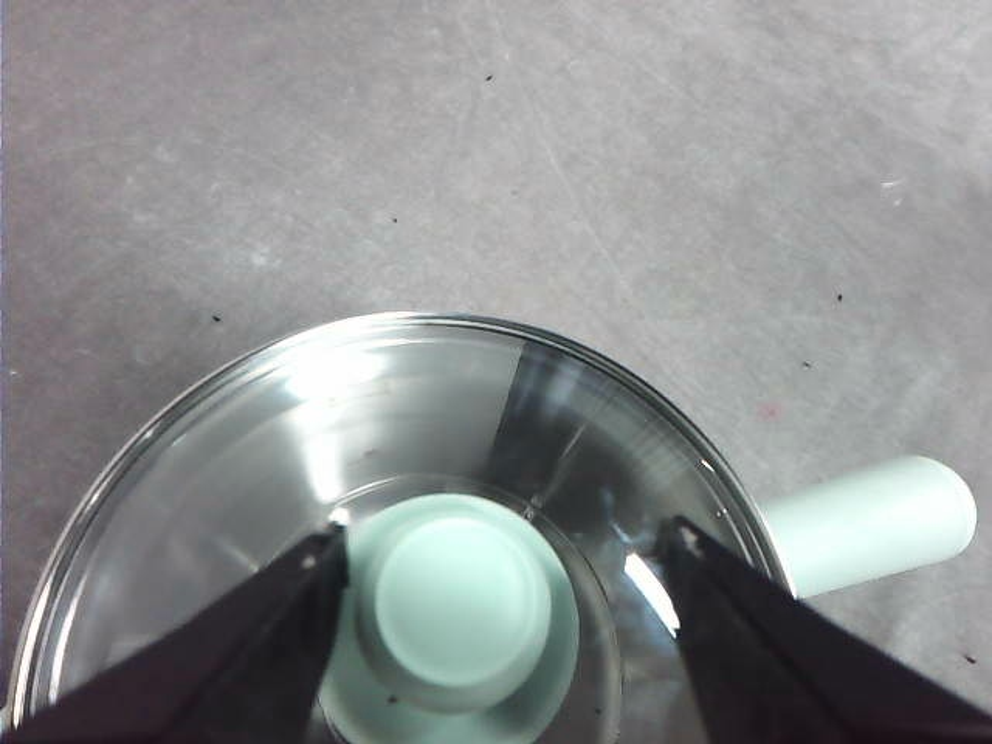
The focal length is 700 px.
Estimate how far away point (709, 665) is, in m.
0.102
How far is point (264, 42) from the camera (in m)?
0.422
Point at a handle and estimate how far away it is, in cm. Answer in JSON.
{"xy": [871, 524], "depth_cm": 20.0}
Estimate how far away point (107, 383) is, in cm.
31.2
